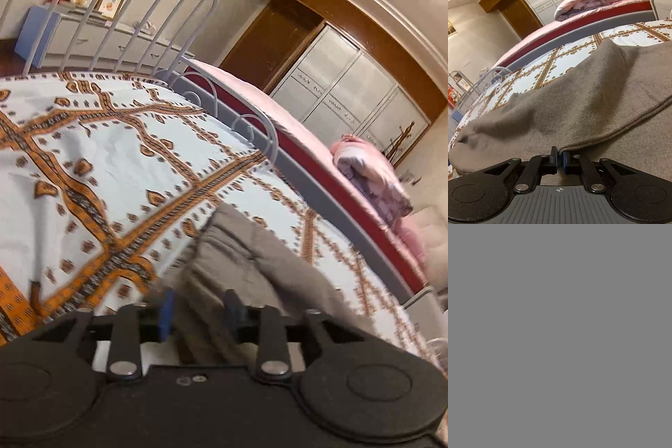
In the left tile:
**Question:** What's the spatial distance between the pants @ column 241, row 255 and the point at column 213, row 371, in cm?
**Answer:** Approximately 15.4 centimetres.

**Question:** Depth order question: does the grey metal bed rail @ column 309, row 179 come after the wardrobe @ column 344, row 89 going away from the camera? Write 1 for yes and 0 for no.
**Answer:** 0

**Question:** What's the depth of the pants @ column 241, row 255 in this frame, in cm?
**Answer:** Approximately 21.2 centimetres.

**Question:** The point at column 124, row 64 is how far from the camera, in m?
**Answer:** Approximately 1.708 metres.

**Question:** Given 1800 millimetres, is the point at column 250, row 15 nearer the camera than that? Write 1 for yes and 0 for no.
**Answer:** 0

